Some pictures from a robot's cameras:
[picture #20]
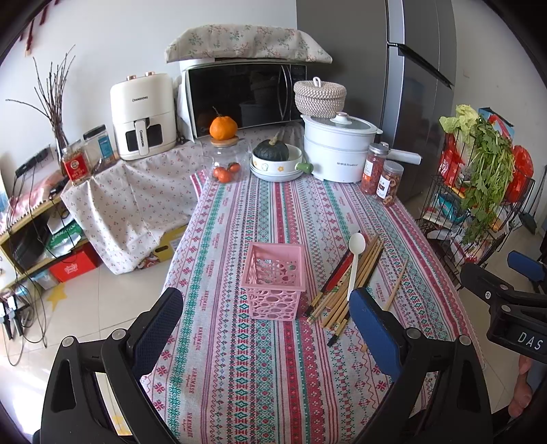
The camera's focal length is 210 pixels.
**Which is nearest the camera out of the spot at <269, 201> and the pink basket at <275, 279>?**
the pink basket at <275, 279>

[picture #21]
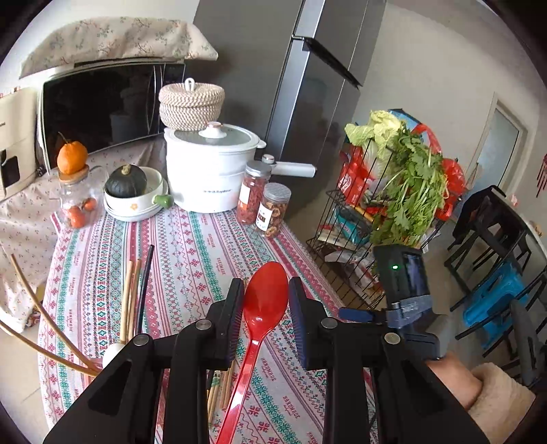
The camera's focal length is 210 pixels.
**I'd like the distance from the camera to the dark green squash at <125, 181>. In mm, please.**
around 381 millimeters

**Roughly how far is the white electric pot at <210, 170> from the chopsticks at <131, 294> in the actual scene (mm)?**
around 292 millimeters

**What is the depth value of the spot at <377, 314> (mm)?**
around 165 millimeters

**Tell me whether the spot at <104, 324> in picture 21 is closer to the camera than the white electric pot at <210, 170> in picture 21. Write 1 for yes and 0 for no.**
1

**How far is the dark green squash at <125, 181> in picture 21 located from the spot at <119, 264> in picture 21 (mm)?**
around 182 millimeters

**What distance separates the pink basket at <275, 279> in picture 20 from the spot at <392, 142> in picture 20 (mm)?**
around 700 millimeters

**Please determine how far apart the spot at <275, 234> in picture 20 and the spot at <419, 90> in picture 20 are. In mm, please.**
around 867 millimeters

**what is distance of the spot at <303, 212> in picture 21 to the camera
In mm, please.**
around 1232 millimeters

